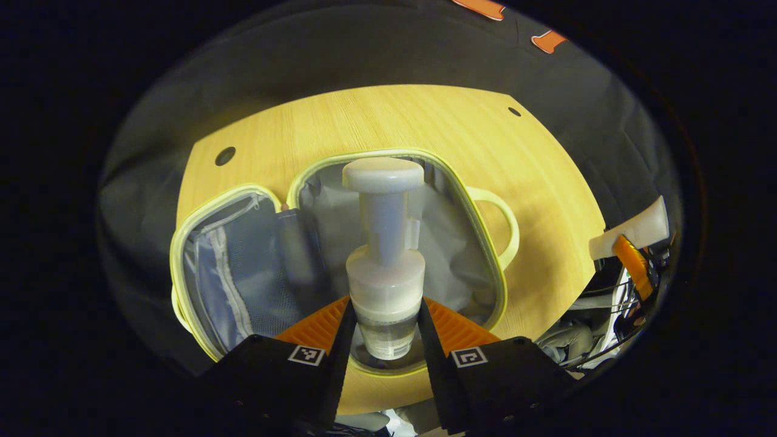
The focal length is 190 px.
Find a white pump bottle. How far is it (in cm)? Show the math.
Position in the image: (384, 264)
Endpoints: (347, 259), (423, 257)
Apparent span = √((423 − 347)² + (259 − 257)²) = 76 px
Actual span ≈ 4.5 cm
Distance = focal length × actual span ÷ apparent span = 190 × 4.5 ÷ 76 = 11.2 cm
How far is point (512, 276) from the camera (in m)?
0.288
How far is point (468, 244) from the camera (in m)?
0.256
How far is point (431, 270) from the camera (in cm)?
26.6
